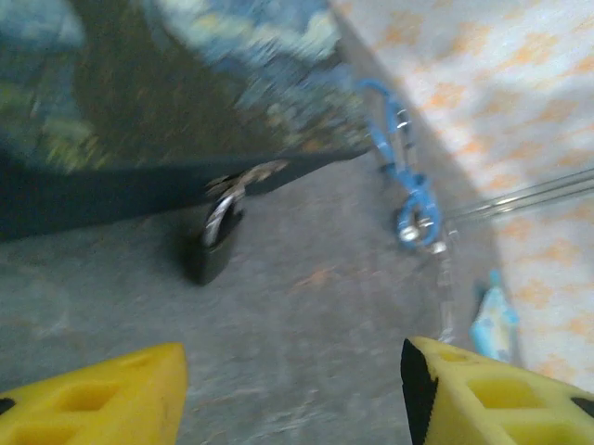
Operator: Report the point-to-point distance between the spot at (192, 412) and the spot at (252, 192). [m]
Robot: about 0.115 m
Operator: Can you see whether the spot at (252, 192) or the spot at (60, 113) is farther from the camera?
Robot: the spot at (252, 192)
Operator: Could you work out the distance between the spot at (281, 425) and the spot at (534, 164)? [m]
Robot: about 0.727 m
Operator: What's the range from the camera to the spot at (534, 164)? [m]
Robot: about 0.698 m
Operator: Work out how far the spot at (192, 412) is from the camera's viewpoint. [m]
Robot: about 0.156 m
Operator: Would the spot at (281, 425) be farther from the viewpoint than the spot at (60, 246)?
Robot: yes
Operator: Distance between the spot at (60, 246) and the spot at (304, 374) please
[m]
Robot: about 0.146 m
